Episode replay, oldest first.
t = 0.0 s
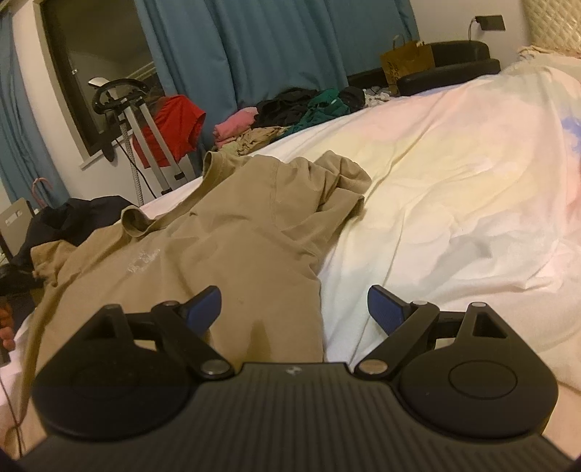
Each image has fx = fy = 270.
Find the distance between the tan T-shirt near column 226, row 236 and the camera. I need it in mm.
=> 268mm
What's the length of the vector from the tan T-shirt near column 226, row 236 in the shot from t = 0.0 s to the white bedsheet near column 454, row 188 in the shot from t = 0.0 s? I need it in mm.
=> 258mm
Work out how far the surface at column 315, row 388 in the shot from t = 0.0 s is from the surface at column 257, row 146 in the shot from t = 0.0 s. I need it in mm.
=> 1087mm
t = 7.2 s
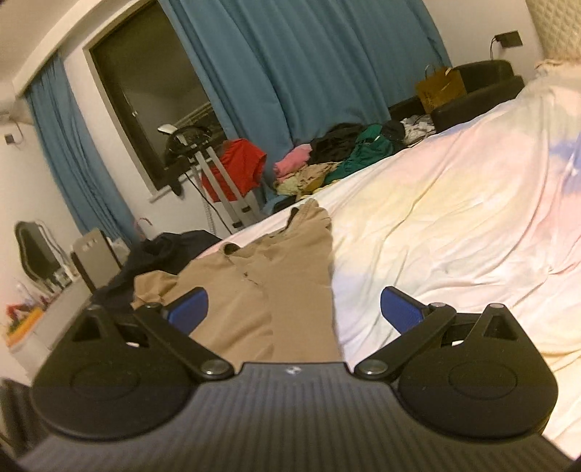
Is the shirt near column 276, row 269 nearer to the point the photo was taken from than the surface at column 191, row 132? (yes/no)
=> yes
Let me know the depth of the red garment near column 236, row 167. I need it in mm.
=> 1343mm
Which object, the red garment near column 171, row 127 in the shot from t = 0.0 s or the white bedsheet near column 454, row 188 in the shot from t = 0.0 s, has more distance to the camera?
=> the red garment
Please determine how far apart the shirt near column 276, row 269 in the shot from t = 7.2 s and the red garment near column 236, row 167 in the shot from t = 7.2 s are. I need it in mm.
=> 1007mm
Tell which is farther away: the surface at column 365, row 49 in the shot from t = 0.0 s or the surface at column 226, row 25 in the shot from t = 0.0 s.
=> the surface at column 365, row 49 in the shot from t = 0.0 s
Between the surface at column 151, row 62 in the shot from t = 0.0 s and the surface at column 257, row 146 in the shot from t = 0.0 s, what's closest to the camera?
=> the surface at column 257, row 146 in the shot from t = 0.0 s
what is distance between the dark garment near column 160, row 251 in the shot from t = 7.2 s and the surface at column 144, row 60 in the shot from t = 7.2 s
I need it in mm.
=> 1712mm
